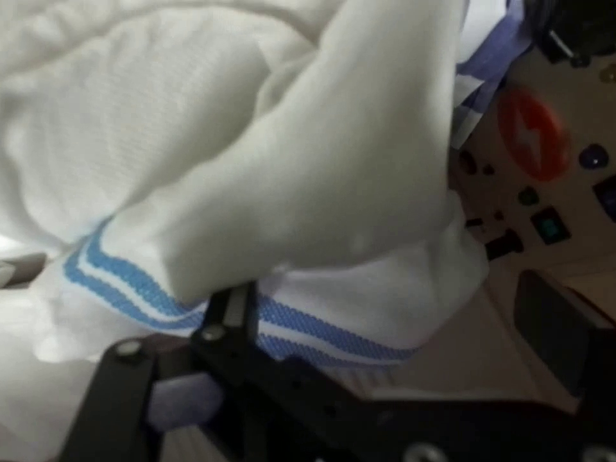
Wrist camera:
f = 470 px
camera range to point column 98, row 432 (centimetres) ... 8.2
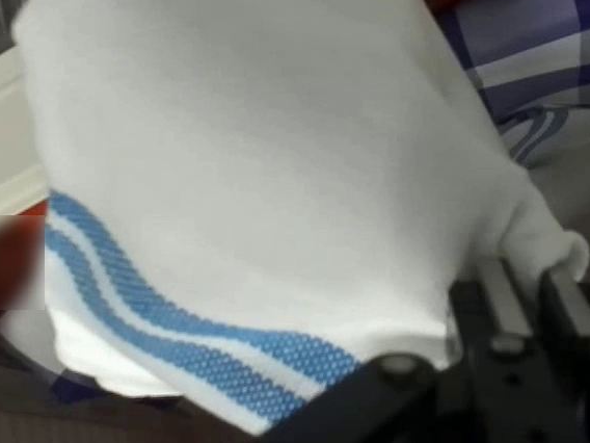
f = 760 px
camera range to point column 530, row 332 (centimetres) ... 13.3
